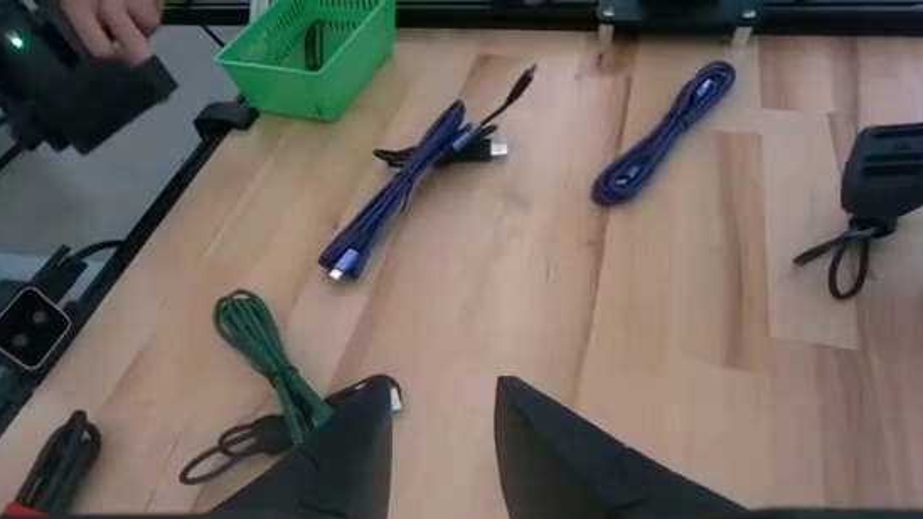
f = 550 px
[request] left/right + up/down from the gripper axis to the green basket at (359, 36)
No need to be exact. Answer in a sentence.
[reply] You'd move 41 mm left and 108 mm up.
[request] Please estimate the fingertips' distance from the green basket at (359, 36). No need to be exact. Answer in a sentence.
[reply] Distance is 428 mm.
